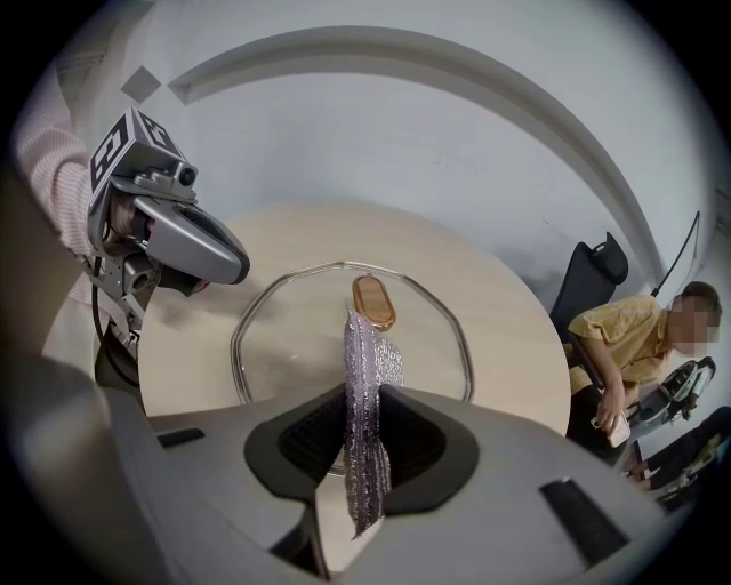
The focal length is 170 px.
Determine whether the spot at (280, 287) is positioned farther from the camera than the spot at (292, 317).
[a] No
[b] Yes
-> b
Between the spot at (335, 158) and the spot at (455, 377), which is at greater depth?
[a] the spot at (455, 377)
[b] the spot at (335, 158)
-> b
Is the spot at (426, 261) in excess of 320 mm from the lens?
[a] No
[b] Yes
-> b
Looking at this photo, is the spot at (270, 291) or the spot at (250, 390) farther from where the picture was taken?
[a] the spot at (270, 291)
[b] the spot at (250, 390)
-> a
